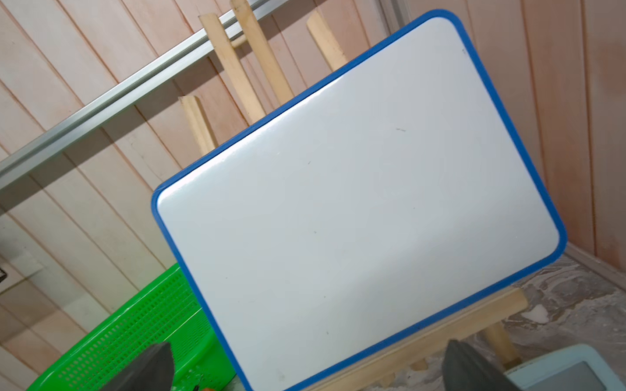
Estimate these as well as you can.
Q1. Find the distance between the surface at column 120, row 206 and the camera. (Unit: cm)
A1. Close to 53 centimeters.

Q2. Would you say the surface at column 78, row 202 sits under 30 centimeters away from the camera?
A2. no

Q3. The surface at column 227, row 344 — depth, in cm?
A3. 27 centimeters or so.

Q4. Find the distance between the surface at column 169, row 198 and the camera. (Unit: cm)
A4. I'd estimate 27 centimeters.

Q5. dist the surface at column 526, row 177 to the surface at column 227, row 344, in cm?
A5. About 29 centimeters apart.

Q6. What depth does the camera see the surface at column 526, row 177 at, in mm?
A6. 235 millimeters.

